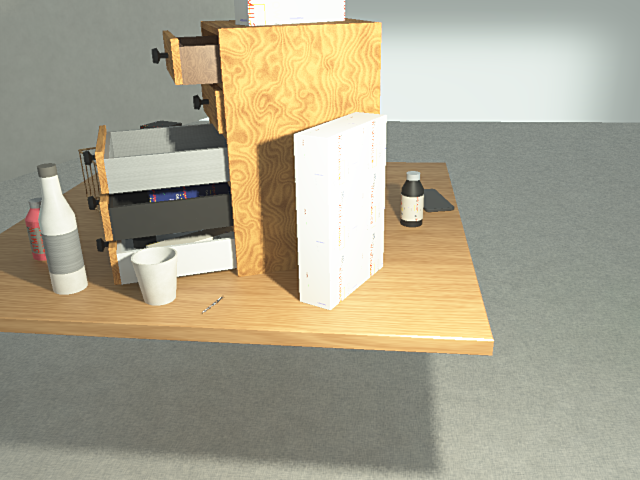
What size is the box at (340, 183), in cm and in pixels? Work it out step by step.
Actual size: about 30.9 cm
Edge pixels: (340, 118), (340, 301)
Size in pixels = 301 - 118 = 183 px
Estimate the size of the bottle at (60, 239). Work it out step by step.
Actual size: about 23.4 cm
Edge pixels: (45, 164), (71, 293)
Size in pixels = sqrt((71 - 45)^2 + (293 - 164)^2) = 132 px
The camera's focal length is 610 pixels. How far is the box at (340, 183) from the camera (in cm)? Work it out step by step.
Distance from the camera = focal length * actual size / size in pixels = 610 * 30.9 / 183 = 103.0 cm
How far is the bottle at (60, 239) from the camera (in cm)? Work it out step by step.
Distance from the camera = focal length * actual size / size in pixels = 610 * 23.4 / 132 = 108.1 cm
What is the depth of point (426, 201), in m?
1.49
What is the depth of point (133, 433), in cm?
171.6
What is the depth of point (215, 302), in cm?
104.3
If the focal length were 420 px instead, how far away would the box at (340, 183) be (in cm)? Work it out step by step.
Distance from the camera = focal length * actual size / size in pixels = 420 * 30.9 / 183 = 70.9 cm
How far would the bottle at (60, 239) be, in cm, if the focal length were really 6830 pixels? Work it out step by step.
Distance from the camera = focal length * actual size / size in pixels = 6830 * 23.4 / 132 = 1210.8 cm
